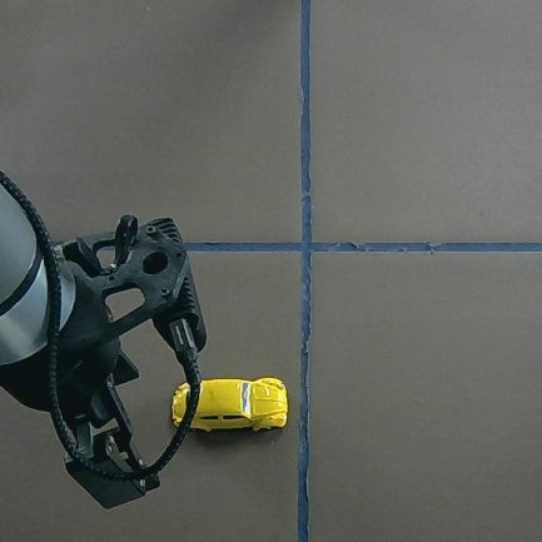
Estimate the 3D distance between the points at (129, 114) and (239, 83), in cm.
12.6
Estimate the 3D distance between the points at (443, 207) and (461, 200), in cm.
2.1
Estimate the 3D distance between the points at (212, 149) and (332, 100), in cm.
14.5
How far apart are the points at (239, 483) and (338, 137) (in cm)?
38.9
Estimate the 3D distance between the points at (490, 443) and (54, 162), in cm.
54.0
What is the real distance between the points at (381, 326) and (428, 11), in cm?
39.5
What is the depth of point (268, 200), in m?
0.921
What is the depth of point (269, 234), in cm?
90.0
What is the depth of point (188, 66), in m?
0.977
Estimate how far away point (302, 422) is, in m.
0.830
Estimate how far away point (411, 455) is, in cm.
82.1
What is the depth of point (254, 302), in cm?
87.4
